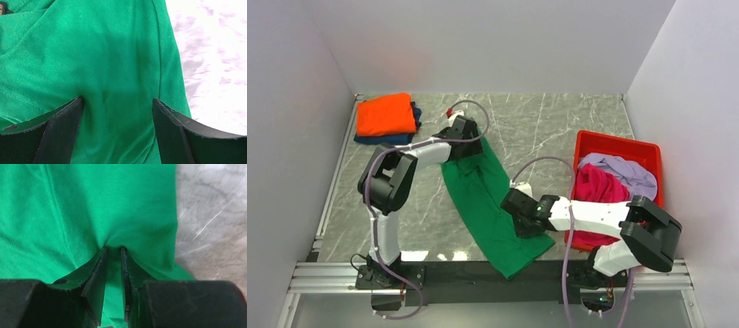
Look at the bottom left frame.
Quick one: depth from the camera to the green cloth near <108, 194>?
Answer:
Estimated at 13.0 cm.
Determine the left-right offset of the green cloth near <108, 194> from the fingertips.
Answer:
Something like 0.4 cm left.
